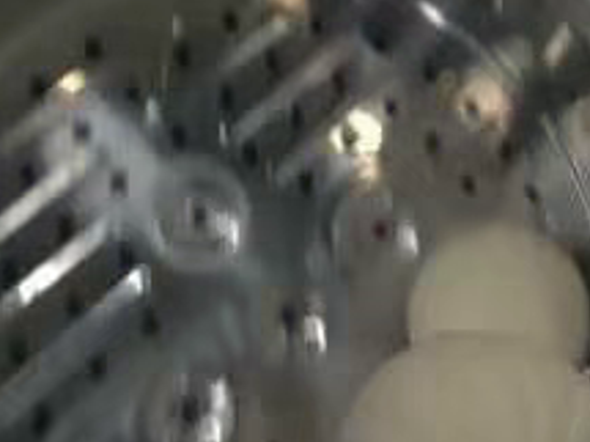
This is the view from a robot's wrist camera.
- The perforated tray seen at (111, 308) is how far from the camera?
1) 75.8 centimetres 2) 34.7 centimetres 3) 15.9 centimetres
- 2
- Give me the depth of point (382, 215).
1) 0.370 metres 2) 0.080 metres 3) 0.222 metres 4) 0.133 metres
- 1
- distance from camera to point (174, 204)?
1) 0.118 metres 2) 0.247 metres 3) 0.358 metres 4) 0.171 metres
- 3
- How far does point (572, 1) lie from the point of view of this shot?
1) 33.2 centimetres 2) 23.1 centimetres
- 1
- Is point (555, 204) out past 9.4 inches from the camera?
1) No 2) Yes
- 2
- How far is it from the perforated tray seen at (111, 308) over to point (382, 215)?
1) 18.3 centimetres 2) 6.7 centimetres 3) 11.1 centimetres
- 3
